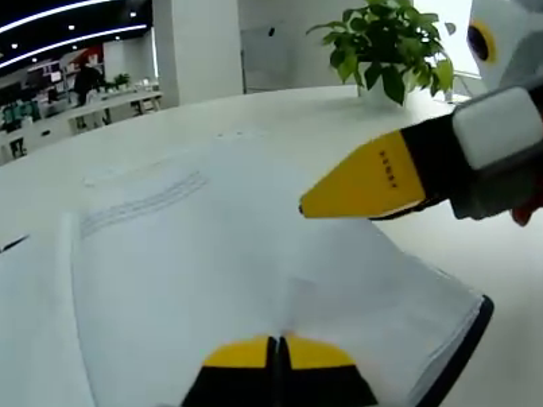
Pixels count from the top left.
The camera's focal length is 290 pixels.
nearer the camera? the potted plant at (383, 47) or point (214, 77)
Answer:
potted plant at (383, 47)
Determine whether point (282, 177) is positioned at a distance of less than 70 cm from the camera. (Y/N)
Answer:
Y
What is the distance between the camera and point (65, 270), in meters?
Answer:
0.163
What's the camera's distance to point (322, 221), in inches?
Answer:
7.9
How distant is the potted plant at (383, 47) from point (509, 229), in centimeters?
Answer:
58.4
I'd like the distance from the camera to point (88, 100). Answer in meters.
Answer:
2.407
